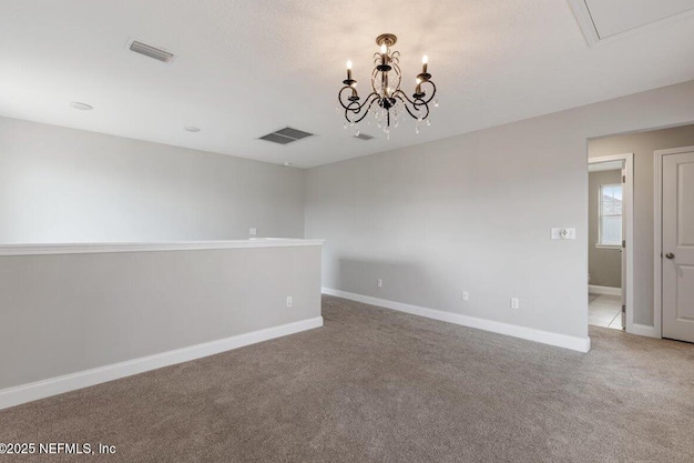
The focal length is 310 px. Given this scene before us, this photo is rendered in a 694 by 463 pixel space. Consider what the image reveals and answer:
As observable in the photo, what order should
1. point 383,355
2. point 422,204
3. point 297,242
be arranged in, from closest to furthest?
point 383,355 → point 297,242 → point 422,204

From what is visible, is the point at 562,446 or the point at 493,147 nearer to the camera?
the point at 562,446

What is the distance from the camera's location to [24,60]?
101 inches

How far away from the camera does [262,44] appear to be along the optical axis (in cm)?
230

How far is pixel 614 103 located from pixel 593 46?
1.29m

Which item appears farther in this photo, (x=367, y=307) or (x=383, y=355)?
(x=367, y=307)

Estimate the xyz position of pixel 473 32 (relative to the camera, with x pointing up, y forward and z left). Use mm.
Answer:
(1355, 2125, -868)

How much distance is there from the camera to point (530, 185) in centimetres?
371

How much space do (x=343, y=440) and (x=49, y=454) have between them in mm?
1654

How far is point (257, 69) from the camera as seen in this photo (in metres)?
2.66

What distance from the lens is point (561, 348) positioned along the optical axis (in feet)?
11.2

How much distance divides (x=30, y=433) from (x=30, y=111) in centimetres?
367

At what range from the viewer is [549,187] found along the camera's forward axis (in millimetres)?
3562

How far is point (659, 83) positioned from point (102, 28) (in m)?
4.59

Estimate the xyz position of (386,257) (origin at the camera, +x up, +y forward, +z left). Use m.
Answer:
(-0.43, 5.25, -0.67)

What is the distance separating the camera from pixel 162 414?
211 cm

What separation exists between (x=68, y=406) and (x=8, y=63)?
9.18 ft

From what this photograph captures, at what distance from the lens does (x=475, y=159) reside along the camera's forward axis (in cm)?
420

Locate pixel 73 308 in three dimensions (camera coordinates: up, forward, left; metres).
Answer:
(-0.61, 2.47, 2.17)

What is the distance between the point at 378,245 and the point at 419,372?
2.79 meters

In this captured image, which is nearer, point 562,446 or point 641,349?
point 562,446

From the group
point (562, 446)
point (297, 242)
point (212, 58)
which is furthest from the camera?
point (297, 242)

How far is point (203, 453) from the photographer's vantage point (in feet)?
5.73
